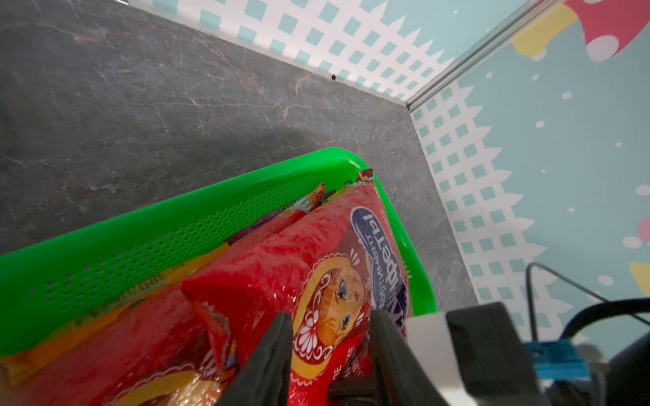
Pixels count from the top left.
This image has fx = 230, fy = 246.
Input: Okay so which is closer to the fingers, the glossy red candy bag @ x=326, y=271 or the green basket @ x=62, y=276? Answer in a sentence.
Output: Considering the glossy red candy bag @ x=326, y=271 and the green basket, the one nearest the gripper tips turns out to be the glossy red candy bag.
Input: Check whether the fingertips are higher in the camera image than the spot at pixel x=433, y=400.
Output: Yes.
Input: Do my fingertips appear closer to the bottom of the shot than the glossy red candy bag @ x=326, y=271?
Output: Yes.
